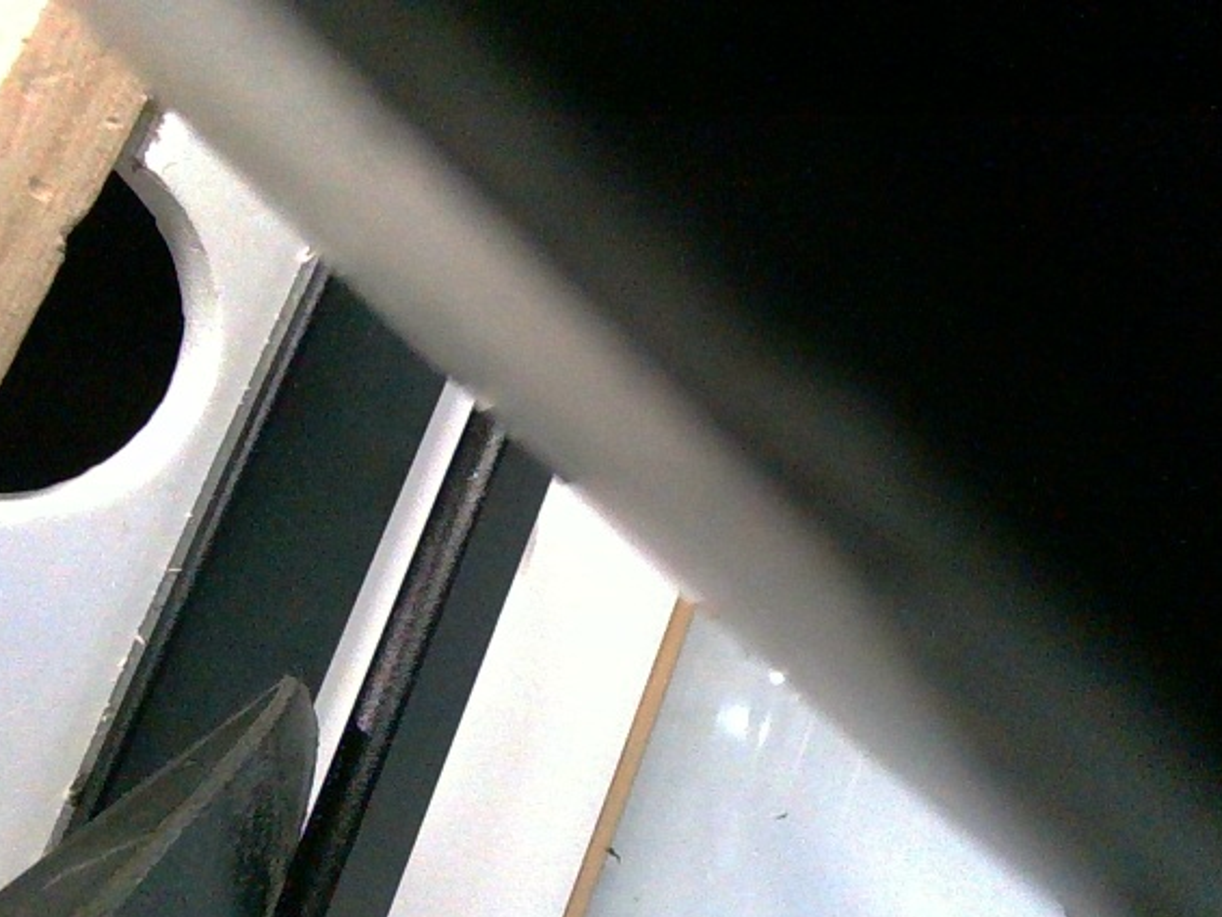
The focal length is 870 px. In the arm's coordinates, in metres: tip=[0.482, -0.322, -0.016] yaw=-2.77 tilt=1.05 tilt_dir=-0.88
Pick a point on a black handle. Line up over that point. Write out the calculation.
Black handle: at (412, 673)
Going straight down, the gripper lands at: (874, 838)
Error right in the picture ≈ -0.018 m
Error up in the picture ≈ 0.002 m
Picture right, in the arm's axes = (cos(yaw), sin(yaw)) = (cos(-2.77), sin(-2.77)) = (-0.932, -0.363)
Picture up, in the arm's axes = (-sin(yaw), cos(yaw)) = (0.363, -0.932)
Move = error right * picture right + error up * picture up = -0.018 * (-0.932, -0.363) + 0.002 * (0.363, -0.932) = (0.018, 0.005) m
Goal = tip + move = (0.482, -0.322) + (0.018, 0.005) = (0.500, -0.317) m
Distance to move = sqrt(0.018^2 + 0.005^2) = 0.019 m
Lined up already (within 0.02 m)? 0.019 < 0.02, so yes
